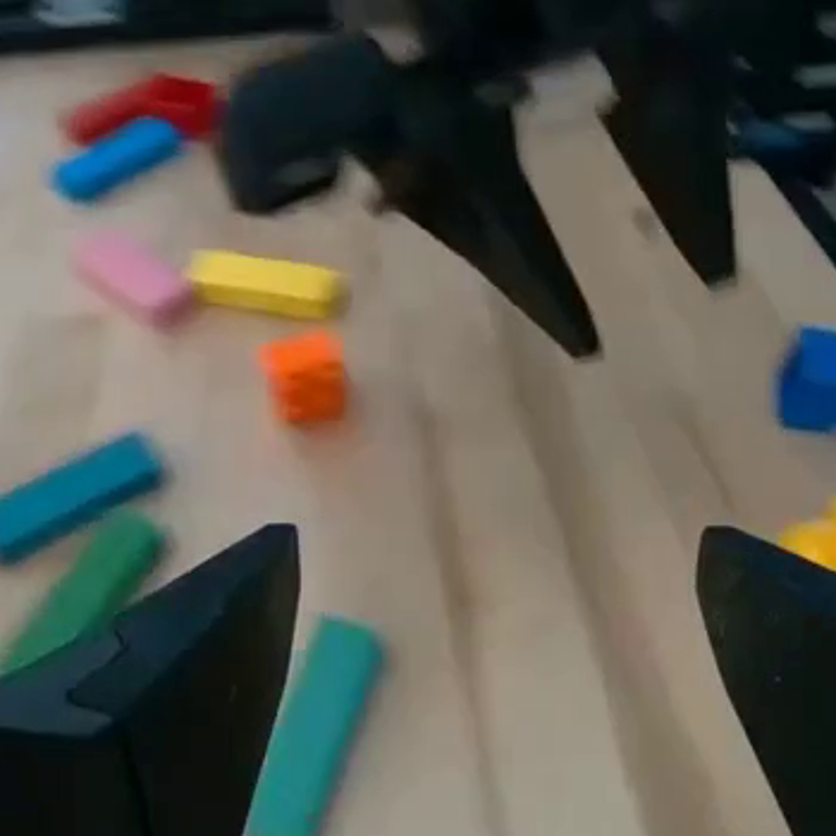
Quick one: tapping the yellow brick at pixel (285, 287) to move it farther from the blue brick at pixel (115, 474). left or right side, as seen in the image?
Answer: Left.
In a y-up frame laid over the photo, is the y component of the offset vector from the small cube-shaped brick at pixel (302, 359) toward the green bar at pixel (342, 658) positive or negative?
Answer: Negative.
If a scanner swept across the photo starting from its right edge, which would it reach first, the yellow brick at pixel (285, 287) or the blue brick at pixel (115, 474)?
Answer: The yellow brick.
